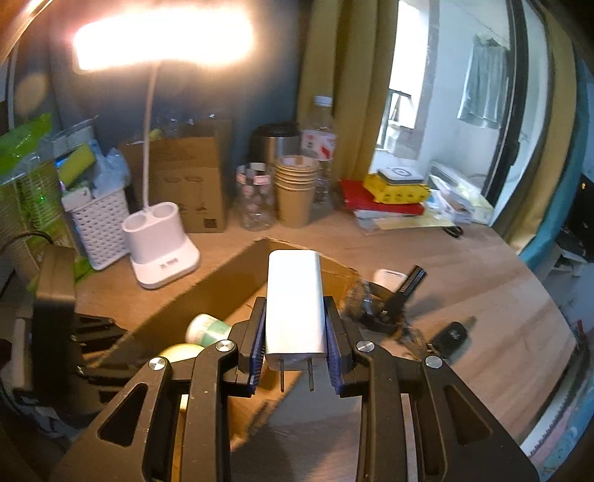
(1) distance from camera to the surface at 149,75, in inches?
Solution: Looks like 11.0 in.
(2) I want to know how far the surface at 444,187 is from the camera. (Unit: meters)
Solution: 0.460 m.
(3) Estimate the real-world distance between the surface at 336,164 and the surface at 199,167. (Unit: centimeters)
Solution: 28.8 cm
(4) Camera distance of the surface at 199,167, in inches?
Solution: 12.0 in, roughly.
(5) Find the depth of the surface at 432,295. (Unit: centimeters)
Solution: About 28.8 cm.
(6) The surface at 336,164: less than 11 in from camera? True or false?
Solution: False.
